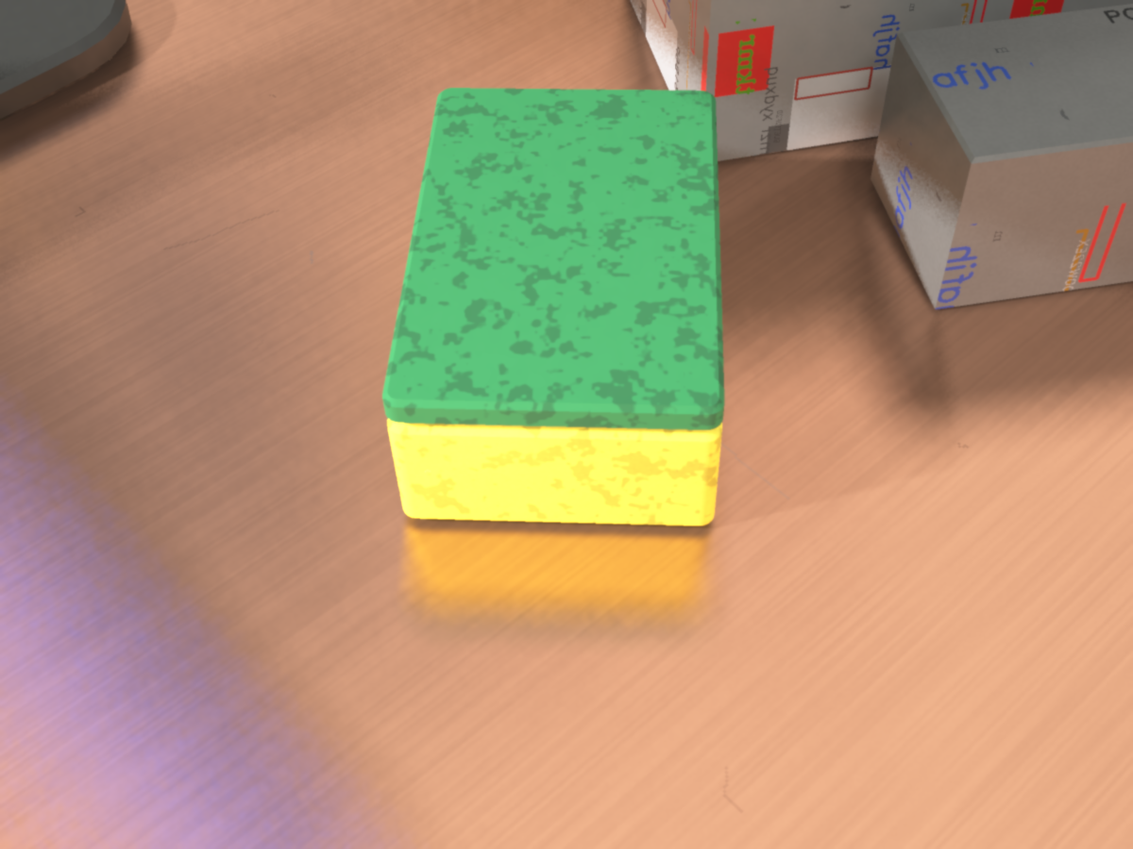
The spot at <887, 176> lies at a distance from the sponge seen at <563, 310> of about ten centimetres.
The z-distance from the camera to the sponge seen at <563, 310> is twenty-four centimetres.
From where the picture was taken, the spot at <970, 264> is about twenty-eight centimetres away.
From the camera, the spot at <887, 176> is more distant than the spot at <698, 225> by five centimetres.
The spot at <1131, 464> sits twenty-six centimetres from the camera.
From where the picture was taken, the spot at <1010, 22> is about twenty-nine centimetres away.
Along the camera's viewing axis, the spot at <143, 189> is thirty-two centimetres out.
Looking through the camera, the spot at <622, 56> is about thirty-five centimetres away.
